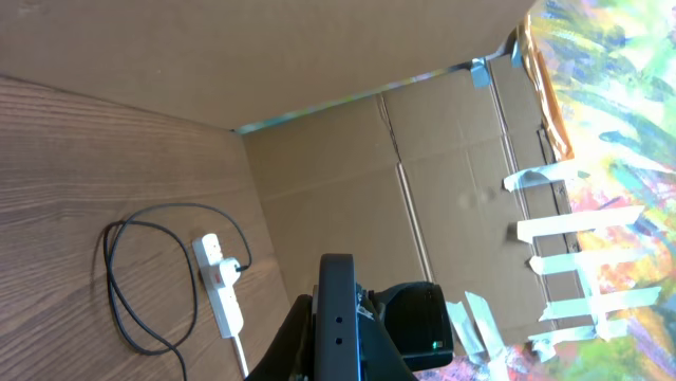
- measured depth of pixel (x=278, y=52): 21.8in
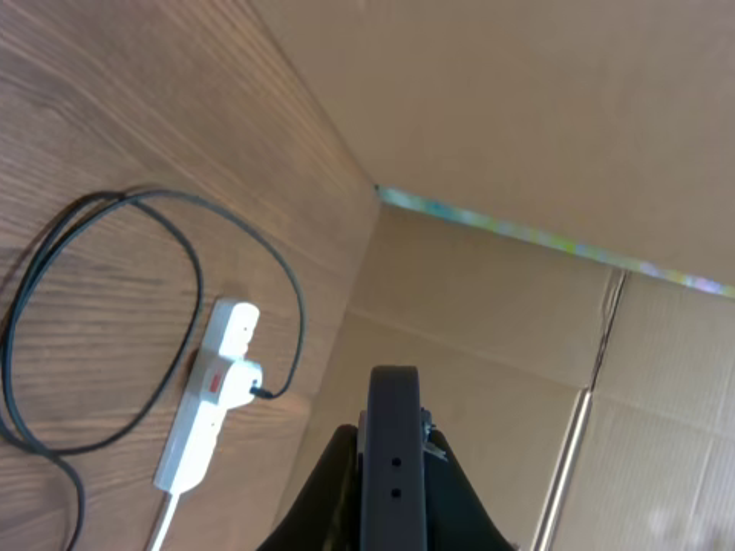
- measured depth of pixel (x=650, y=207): 22.2in
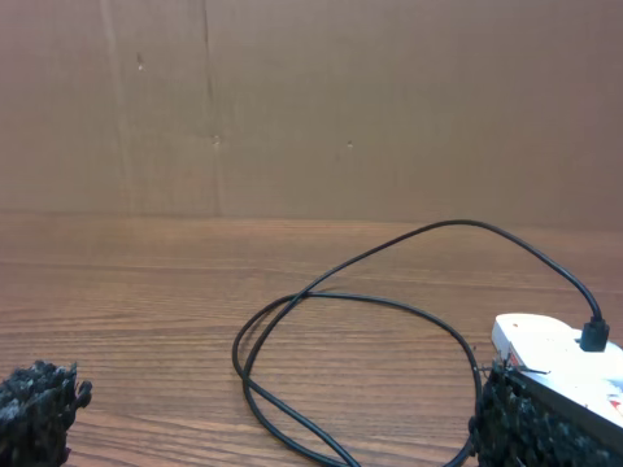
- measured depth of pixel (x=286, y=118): 23.1in
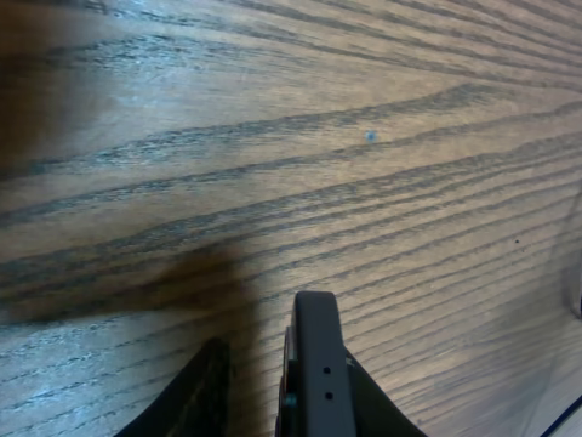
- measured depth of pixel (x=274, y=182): 4.1in
